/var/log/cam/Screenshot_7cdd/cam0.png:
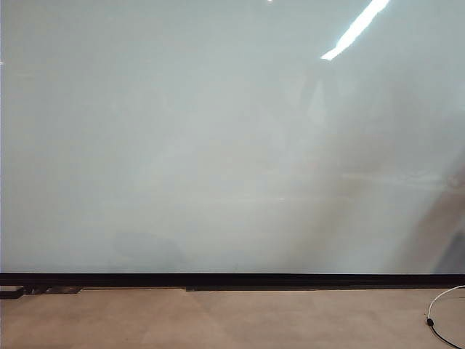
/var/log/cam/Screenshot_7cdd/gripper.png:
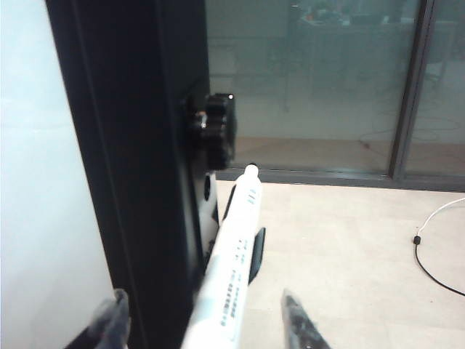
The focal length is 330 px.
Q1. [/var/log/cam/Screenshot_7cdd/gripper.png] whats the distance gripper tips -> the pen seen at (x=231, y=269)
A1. Approx. 14 mm.

